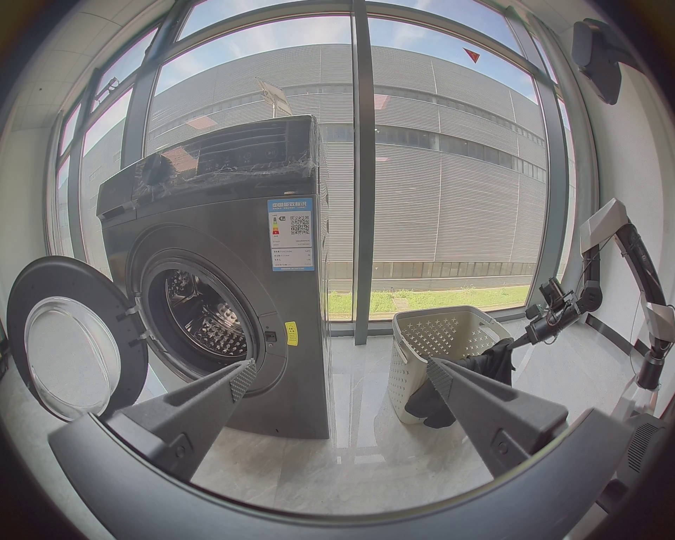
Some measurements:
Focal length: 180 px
point <432, 231> minus point <267, 314> depth: 24.2 inches
point <375, 264> minus point <492, 371> depth: 23.2 inches
foreground pick, point <276, 288> vs point <461, 246>: point <276, 288>
point <499, 273> depth estimate: 40.1 inches
point <492, 371> → point <432, 231> length: 29.3 inches
point <267, 314> to point <375, 264> dist: 30.2 inches
real distance point <499, 273> to point <276, 288>: 56.0 inches
